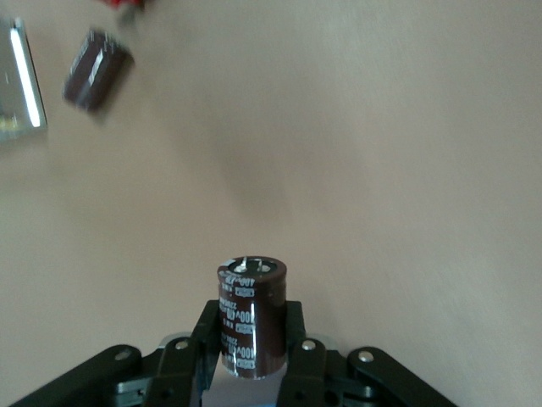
Tell me how far into the scene the dark brown capacitor at pixel (251,315) sits, measured from the camera. Answer in centimetres.
=> The depth is 12.8 centimetres.
please estimate depth for the surface at (502,59)
Answer in centimetres.
=> Estimated at 20.2 centimetres.
Tell me how far it is between the surface at (98,348) and the dark brown capacitor at pixel (251,315). Answer in centimetres.
=> It's about 28.4 centimetres.
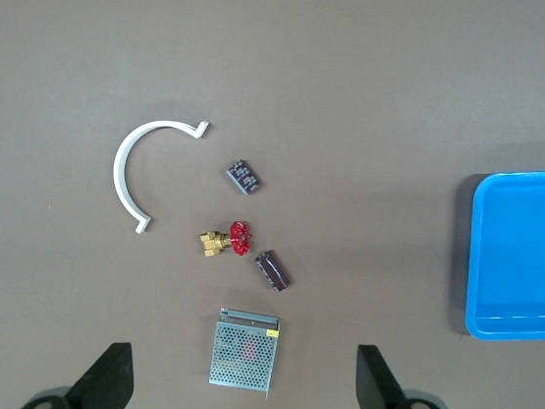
Tell me how far into the scene the surface at (66,151) sits, measured from the camera. Answer in centimetres.
=> The depth is 59.1 centimetres.
please estimate depth for the surface at (64,335)
Answer in centimetres.
=> Estimated at 63.4 centimetres.
Tell me how far it is between the surface at (27,196) and the surface at (171,141). Answer in centimetres.
=> It's about 25.1 centimetres.
